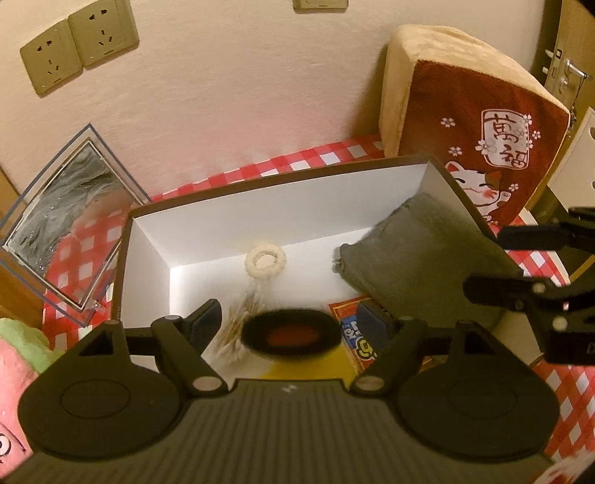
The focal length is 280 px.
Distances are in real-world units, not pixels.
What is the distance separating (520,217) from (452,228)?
240 millimetres

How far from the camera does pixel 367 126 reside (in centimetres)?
48.4

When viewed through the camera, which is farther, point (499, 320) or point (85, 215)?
point (85, 215)

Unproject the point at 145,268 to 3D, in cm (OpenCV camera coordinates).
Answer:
(-15.2, 3.4, 26.6)

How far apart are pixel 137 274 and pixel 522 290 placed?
11.94 inches

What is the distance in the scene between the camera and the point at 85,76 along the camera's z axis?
0.815 feet

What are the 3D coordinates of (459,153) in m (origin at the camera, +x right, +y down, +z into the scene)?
(0.204, -0.100, 0.276)

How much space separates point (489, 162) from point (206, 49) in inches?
15.53

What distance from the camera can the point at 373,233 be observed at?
12.93 inches

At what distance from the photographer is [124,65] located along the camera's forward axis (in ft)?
0.874

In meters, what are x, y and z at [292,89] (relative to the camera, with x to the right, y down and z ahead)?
(0.005, -0.228, 0.387)

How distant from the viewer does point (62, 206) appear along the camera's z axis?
261 millimetres

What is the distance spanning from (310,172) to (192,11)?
265mm

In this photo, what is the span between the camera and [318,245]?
0.350 meters

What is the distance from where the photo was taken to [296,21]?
0.303 meters

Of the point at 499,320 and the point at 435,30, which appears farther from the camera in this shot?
the point at 435,30

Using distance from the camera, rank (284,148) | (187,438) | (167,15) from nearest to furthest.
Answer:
(187,438), (167,15), (284,148)

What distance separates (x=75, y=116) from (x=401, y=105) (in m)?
0.436

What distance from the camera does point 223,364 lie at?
0.265 metres

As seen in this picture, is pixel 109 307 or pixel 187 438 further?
pixel 109 307

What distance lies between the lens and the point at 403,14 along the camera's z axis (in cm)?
31.9

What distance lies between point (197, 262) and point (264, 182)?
0.146 meters

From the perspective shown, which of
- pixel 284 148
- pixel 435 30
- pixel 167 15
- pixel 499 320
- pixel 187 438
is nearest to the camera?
pixel 187 438
